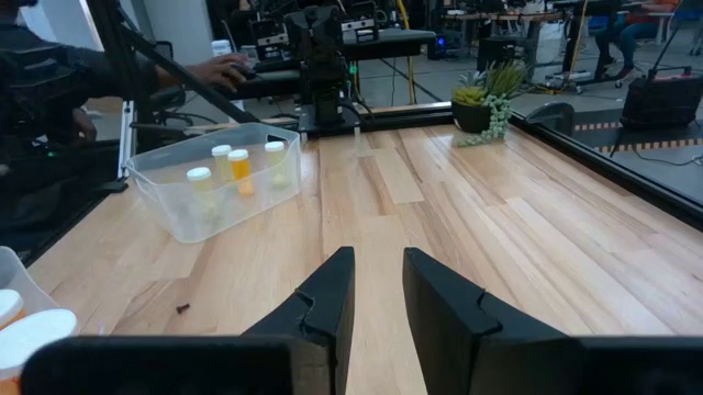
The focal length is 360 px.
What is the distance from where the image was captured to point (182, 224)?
1.295 feet

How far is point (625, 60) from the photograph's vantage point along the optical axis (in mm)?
4156

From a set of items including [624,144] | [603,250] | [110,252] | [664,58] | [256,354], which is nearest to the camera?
[256,354]

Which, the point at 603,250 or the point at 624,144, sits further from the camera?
the point at 624,144

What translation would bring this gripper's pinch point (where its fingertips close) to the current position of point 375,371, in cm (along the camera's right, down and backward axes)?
(0.8, 10.4, -14.2)

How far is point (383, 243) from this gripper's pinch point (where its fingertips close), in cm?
28.1

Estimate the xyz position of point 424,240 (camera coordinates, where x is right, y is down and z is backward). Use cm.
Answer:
(8.1, 4.5, -38.3)

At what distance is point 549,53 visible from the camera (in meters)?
4.759

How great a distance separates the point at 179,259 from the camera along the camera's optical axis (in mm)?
387

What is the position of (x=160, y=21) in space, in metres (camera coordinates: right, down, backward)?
(-2.469, -2.329, -4.590)

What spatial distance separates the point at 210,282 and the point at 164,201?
10.3cm

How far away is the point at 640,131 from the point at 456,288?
3766mm

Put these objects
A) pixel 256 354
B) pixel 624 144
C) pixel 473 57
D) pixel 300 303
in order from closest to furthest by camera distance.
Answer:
pixel 256 354 → pixel 300 303 → pixel 624 144 → pixel 473 57

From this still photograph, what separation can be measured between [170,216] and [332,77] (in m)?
0.414

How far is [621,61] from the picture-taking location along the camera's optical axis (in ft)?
13.902

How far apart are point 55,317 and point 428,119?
2.198 feet

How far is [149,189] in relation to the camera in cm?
39.3

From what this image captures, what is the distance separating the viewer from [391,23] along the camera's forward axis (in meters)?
1.471

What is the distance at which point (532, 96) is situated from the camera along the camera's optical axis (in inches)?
165.67

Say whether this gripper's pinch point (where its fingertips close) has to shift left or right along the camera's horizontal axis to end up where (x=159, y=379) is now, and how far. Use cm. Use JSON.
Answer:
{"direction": "left", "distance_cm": 3.0}

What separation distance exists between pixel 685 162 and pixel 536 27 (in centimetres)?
304.4

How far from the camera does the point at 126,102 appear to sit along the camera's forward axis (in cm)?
65.6

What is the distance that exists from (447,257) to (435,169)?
218mm

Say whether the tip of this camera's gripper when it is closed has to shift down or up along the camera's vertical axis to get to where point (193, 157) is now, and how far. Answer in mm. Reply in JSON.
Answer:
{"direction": "up", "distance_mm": 81}

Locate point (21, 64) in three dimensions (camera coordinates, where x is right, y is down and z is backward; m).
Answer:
(-0.598, -0.246, -0.640)

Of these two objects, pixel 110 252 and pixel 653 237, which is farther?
pixel 110 252

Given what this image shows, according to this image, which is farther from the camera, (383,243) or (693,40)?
(693,40)
